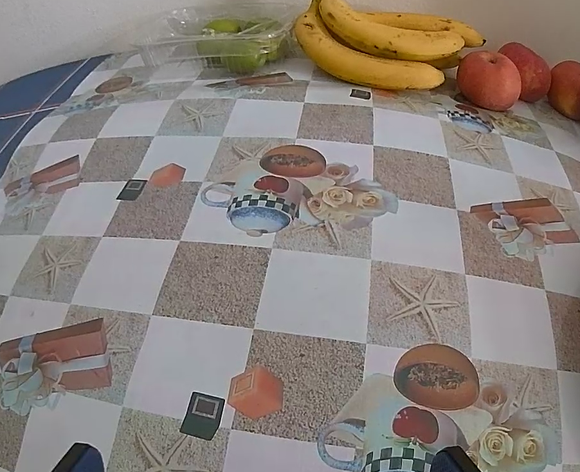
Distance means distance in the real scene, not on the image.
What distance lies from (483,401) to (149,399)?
19.5 cm

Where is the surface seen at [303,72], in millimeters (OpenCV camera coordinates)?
(17, -193, 436)

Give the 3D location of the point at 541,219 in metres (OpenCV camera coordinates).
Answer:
(0.210, -0.026, 0.287)

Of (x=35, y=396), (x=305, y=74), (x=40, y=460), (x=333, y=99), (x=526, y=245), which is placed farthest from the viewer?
(x=305, y=74)

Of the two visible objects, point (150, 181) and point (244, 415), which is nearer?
point (244, 415)

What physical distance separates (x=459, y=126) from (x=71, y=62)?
0.59 meters

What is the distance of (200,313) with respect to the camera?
0.24m

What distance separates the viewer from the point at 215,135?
1.165 feet

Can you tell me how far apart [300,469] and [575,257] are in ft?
0.88

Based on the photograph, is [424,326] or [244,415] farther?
[424,326]

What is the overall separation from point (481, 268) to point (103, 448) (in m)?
0.27

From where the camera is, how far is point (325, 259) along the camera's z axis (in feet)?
0.86

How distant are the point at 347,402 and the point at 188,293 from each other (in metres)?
0.12

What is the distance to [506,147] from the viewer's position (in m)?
0.35

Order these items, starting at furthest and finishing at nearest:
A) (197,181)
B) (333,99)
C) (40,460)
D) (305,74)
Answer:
(305,74) → (333,99) → (197,181) → (40,460)

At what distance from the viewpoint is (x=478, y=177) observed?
0.32 meters

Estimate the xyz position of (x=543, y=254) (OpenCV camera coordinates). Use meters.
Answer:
(0.197, 0.002, 0.264)

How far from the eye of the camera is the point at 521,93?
1.346 ft

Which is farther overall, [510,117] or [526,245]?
[510,117]

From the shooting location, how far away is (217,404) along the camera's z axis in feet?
0.65

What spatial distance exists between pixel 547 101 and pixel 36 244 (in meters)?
0.61

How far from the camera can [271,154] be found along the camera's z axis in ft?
1.09

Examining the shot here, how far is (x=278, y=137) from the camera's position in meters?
0.35
